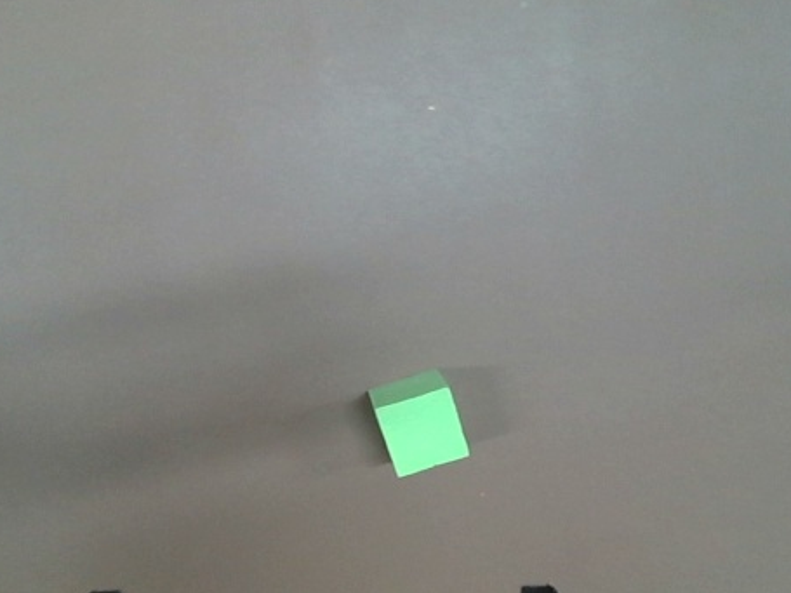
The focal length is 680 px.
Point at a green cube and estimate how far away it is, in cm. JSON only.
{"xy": [418, 411], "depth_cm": 51.6}
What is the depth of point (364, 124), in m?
0.52
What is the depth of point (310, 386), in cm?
56.5
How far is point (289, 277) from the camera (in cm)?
54.3
